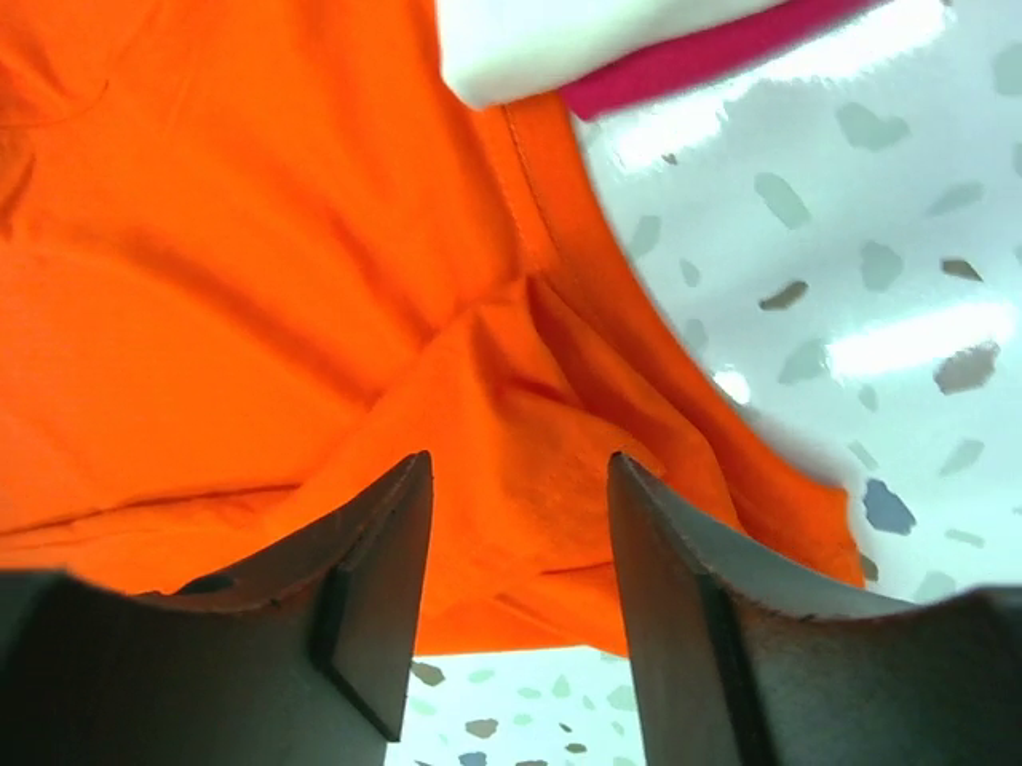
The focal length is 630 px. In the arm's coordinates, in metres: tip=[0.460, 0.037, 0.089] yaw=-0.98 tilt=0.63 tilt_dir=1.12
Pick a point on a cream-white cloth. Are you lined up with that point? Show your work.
Cream-white cloth: pixel (505, 48)
Going straight down, the gripper lands at: (591, 381)
Error right in the image: about -0.015 m
Error up in the image: about 0.094 m
Image right, in the arm's axes = (cos(yaw), sin(yaw)) = (cos(-0.98), sin(-0.98)) = (0.557, -0.830)
Image up, in the arm's axes = (-sin(yaw), cos(yaw)) = (0.830, 0.557)
Move = error right * image right + error up * image up = -0.015 * (0.557, -0.830) + 0.094 * (0.830, 0.557) = (0.070, 0.065) m
Target = tip + move = (0.460, 0.037) + (0.070, 0.065) = (0.530, 0.102) m
Length of the move = sqrt(0.070^2 + 0.065^2) = 0.096 m
Lined up (within 0.02 m)? 0.096 >= 0.02, so no
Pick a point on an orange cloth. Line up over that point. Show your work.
Orange cloth: pixel (293, 272)
Going straight down, the gripper lands at: (591, 381)
Error right in the image: about -0.117 m
Error up in the image: about 0.030 m
Image right, in the arm's axes = (cos(yaw), sin(yaw)) = (cos(-0.98), sin(-0.98)) = (0.557, -0.830)
Image up, in the arm's axes = (-sin(yaw), cos(yaw)) = (0.830, 0.557)
Move = error right * image right + error up * image up = -0.117 * (0.557, -0.830) + 0.030 * (0.830, 0.557) = (-0.040, 0.114) m
Target = tip + move = (0.460, 0.037) + (-0.040, 0.114) = (0.420, 0.151) m
Length of the move = sqrt((-0.040)^2 + 0.114^2) = 0.121 m
Lined up before moving (within 0.02 m)? 0.121 >= 0.02, so no
